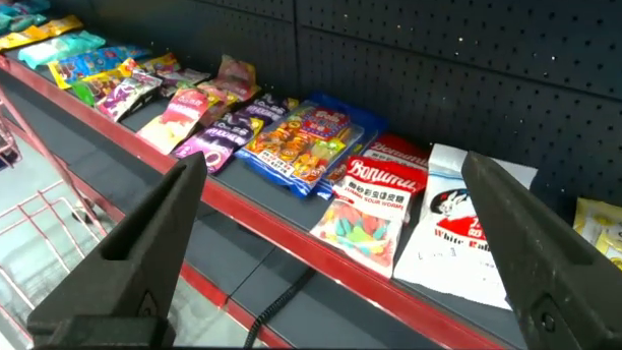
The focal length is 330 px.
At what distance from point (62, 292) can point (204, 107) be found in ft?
2.142

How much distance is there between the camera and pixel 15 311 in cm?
84.7

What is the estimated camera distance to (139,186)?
114.0 cm

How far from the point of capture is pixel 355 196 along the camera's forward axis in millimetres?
494

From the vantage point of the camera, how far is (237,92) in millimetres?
764

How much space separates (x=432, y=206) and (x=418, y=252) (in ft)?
0.229

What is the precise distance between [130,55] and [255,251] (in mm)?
667

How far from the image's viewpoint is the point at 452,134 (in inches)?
23.49

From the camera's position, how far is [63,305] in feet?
0.219

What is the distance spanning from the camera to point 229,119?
0.690 meters

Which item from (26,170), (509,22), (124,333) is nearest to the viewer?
(124,333)

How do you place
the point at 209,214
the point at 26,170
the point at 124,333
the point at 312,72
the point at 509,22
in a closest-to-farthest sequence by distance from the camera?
the point at 124,333
the point at 509,22
the point at 312,72
the point at 209,214
the point at 26,170

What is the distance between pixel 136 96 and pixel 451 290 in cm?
72.9

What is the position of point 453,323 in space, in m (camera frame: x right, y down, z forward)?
(0.175, 0.181, 0.409)

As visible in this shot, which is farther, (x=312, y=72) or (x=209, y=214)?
(x=209, y=214)

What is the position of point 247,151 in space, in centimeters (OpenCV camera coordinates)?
(-11.0, -4.1, 57.9)

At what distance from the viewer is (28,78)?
2.992ft

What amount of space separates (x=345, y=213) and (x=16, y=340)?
2.814ft

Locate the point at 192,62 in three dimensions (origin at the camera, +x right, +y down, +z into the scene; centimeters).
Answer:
(-33.0, -31.4, 92.6)

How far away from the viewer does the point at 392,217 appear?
463 millimetres

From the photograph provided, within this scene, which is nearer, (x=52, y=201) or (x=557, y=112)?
(x=557, y=112)

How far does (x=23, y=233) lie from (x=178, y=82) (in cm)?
78.7
